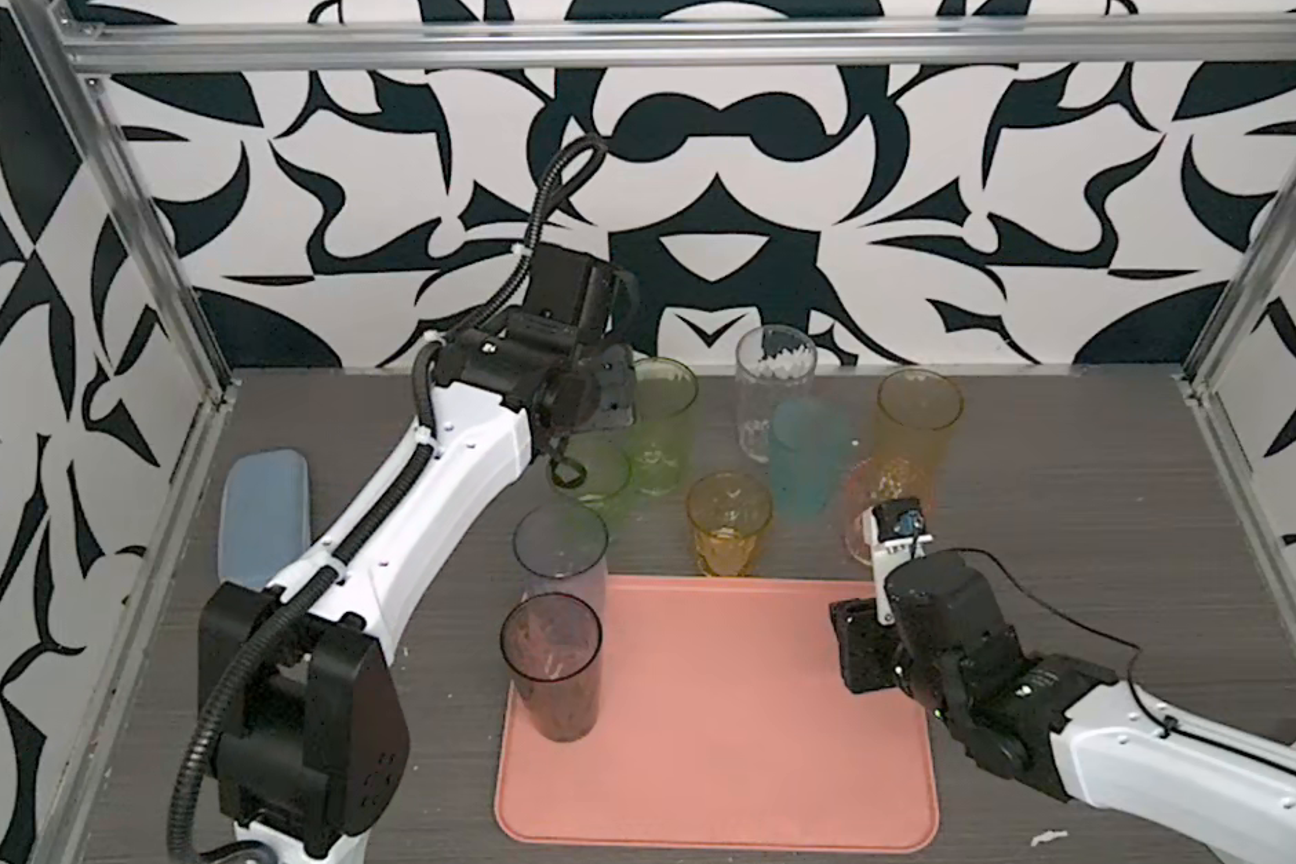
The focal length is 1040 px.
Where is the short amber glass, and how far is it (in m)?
(730, 516), 1.076 m
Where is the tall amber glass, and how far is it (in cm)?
(920, 407), 102.8 cm
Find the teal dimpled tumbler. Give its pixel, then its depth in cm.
(810, 436), 105.9 cm
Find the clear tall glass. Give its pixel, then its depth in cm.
(771, 371), 115.0 cm
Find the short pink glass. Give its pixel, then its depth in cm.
(880, 481), 106.4 cm
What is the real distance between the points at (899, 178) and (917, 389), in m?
0.23
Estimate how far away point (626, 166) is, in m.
1.09
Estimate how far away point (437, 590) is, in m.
0.59
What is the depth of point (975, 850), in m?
0.88
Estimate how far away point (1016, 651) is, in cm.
69.1
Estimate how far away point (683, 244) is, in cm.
115.8
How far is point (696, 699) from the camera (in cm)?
96.2
